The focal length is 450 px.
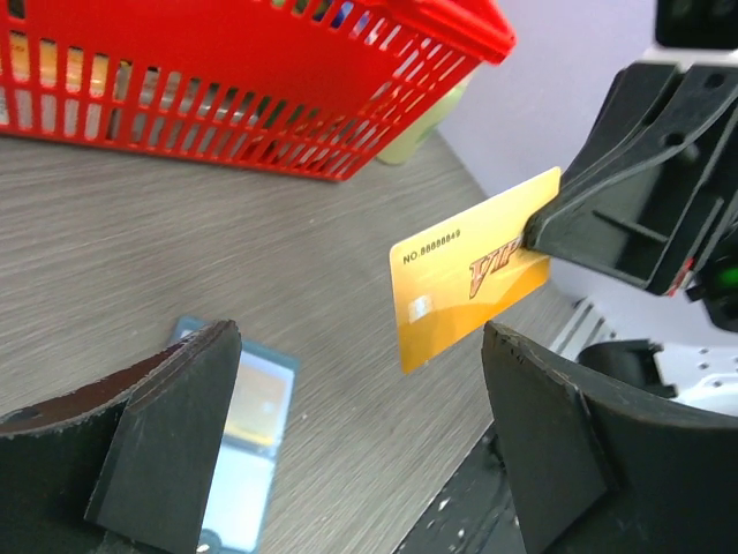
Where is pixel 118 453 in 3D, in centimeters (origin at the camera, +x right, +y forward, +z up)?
(-4.3, 7.6, -2.9)

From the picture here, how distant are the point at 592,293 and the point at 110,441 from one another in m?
0.79

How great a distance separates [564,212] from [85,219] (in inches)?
13.60

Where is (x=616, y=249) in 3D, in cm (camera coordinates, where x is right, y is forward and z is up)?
(11.4, 20.9, 1.4)

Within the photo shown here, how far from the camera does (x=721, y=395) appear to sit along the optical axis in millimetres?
389

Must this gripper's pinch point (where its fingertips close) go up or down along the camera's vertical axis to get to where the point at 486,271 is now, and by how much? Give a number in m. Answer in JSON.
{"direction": "up", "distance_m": 0.021}

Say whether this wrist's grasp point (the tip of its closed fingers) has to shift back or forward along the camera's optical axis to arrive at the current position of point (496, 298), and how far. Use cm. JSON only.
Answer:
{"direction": "forward", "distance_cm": 3.1}

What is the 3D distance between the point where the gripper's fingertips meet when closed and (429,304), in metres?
0.03

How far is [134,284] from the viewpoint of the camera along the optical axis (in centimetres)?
34.6

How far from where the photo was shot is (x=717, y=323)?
30.3 centimetres

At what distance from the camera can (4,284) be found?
0.30 meters

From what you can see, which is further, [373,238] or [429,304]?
[373,238]

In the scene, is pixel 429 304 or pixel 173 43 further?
pixel 173 43

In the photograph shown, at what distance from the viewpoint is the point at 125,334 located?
1.064 ft

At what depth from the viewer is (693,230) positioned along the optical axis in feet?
0.66

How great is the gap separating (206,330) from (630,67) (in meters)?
0.23

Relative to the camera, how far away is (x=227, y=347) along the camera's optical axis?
0.450 feet

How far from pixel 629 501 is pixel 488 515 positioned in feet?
1.34

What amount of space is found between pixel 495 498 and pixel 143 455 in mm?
431

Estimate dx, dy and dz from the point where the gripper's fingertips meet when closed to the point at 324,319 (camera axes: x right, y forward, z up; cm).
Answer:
(-4.0, 28.3, -2.0)

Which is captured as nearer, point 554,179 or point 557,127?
point 554,179

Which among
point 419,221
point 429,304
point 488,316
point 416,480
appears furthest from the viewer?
point 419,221

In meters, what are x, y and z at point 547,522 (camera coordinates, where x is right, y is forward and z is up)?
(0.039, 0.098, -0.053)

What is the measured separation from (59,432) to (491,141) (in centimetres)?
77.1

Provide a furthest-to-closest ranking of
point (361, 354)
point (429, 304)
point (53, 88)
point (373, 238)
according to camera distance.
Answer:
point (373, 238)
point (361, 354)
point (53, 88)
point (429, 304)

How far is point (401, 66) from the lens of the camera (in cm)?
40.0

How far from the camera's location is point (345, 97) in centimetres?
40.2
